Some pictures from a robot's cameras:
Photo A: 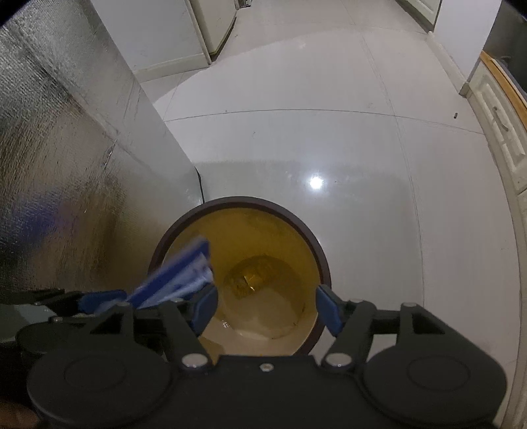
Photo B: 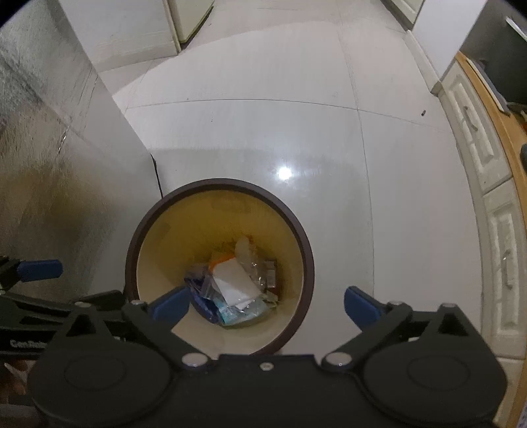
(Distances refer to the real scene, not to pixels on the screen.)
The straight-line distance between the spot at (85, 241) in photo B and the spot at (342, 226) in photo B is 540mm.
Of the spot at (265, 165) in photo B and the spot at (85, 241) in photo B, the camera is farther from the spot at (265, 165) in photo B.
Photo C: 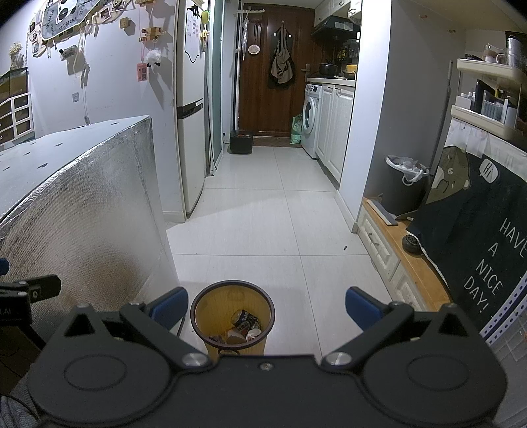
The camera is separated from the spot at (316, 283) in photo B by 531mm.
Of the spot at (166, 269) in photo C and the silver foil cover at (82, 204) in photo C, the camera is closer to the silver foil cover at (82, 204) in photo C.
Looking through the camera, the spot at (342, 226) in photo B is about 568mm away.
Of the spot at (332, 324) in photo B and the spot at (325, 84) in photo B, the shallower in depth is the spot at (332, 324) in photo B.
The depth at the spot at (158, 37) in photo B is 668mm.
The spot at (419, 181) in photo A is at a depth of 578mm.
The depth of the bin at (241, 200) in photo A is 327mm.
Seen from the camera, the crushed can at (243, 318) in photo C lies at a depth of 790mm.
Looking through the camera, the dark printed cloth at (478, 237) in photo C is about 597mm away.
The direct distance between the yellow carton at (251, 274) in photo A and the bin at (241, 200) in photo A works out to 250mm.
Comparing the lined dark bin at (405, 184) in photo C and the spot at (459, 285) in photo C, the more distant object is the lined dark bin at (405, 184) in photo C.
